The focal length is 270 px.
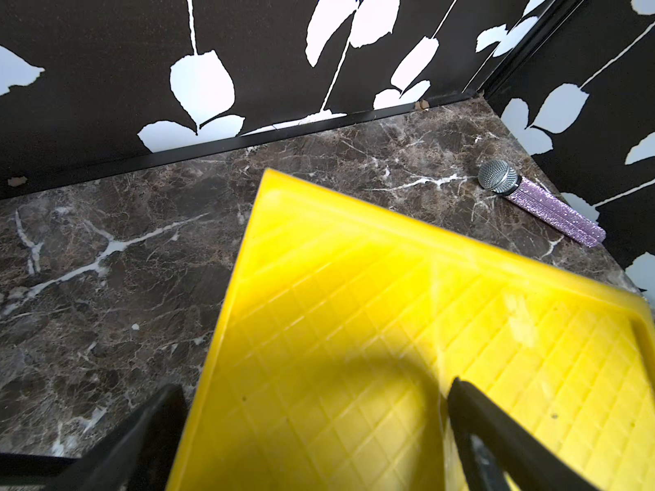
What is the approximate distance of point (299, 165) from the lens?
0.400m

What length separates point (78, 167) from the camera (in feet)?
1.005

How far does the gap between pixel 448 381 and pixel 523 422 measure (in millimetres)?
32

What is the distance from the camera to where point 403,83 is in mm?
512

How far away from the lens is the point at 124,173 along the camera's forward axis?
31.4cm

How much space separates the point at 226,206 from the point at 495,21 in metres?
0.557

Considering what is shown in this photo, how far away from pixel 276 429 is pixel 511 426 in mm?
62

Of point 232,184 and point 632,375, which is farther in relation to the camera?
point 232,184

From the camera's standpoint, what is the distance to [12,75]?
0.224 meters

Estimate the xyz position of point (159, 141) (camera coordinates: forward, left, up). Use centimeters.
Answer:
(35.0, 22.4, 13.0)

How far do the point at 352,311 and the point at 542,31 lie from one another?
0.759 metres

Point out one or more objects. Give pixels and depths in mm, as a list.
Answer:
- glittery purple microphone (538, 203): 494 mm

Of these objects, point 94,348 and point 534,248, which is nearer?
point 94,348

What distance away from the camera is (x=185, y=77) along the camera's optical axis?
30.0cm

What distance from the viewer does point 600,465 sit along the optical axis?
0.109 metres

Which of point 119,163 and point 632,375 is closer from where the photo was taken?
point 632,375

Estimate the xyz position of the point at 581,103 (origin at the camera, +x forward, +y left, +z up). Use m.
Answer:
(0.572, -0.505, 0.267)

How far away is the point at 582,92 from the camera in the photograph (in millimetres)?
565
